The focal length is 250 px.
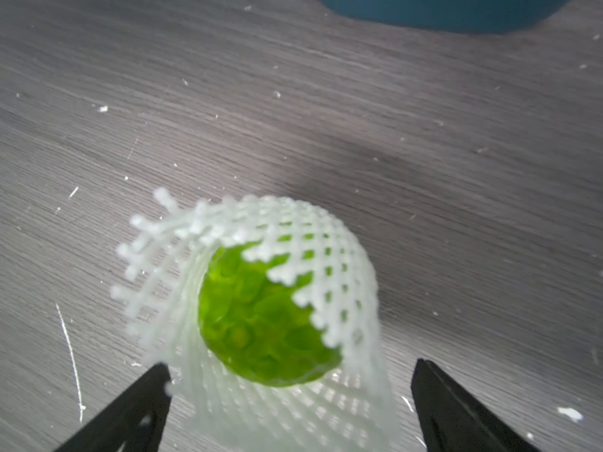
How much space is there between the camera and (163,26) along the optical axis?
161 mm

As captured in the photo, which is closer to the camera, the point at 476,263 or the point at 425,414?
the point at 425,414

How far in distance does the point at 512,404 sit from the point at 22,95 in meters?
0.359

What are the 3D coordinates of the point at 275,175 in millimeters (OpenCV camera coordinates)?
(-16, -28, 151)

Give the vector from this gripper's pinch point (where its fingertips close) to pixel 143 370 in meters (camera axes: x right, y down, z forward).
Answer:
(-0.104, 0.038, 0.071)

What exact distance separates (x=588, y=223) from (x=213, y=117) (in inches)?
8.18

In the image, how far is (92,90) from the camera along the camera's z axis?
17.0 centimetres

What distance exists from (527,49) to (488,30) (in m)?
0.022

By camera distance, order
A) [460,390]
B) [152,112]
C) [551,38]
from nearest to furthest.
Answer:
1. [460,390]
2. [551,38]
3. [152,112]

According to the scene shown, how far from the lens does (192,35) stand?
0.519ft

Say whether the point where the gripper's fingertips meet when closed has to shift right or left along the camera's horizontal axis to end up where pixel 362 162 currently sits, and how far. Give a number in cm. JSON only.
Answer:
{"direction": "right", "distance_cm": 3.5}

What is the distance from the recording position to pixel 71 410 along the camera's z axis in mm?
175

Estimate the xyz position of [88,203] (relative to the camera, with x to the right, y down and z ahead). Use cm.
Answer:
(-14.6, -1.4, 17.1)

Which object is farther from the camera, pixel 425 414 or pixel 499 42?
pixel 499 42

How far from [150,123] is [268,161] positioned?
0.273 feet

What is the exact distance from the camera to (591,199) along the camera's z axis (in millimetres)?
127

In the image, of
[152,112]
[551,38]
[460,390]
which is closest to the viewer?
[460,390]

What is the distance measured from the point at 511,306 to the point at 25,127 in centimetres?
32.8

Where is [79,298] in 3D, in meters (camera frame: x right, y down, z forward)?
(-0.154, 0.047, 0.173)

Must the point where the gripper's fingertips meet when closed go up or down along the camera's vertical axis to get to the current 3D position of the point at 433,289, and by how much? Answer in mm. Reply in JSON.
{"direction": "up", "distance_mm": 19}

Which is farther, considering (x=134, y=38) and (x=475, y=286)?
(x=134, y=38)

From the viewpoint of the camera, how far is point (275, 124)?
151mm

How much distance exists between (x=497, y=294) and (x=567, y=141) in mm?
79

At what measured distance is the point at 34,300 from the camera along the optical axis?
7.04 inches

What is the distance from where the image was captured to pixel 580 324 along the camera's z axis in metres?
0.128

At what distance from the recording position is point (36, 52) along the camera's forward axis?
17.7 cm

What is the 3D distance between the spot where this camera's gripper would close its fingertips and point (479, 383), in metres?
0.107
